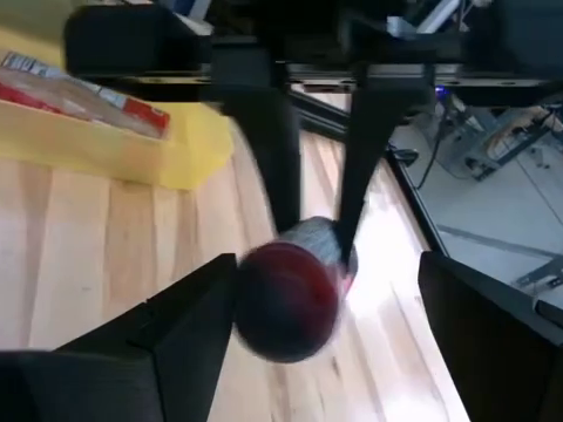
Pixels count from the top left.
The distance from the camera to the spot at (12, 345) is 10 inches.
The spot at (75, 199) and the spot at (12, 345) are 5 inches apart.
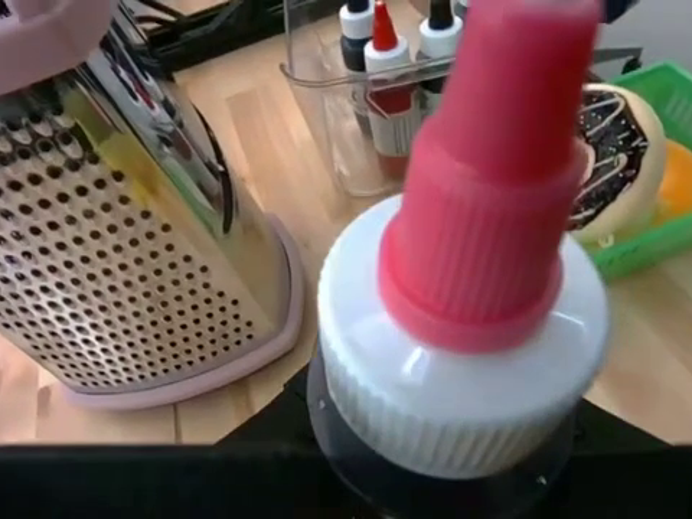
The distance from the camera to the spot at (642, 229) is 9 inches.
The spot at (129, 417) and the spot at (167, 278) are 5 inches apart.
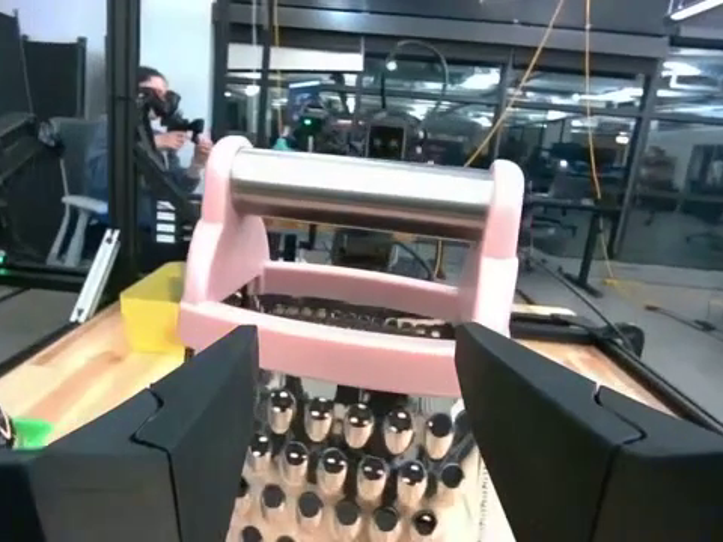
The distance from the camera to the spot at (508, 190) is 6 inches.
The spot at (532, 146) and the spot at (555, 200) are 21 inches apart.
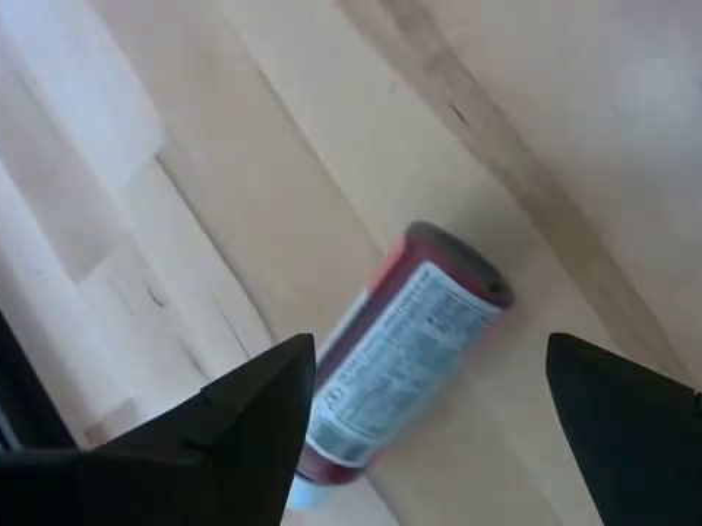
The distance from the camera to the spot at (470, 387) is 6 inches.
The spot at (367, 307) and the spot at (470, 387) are 2 inches apart.
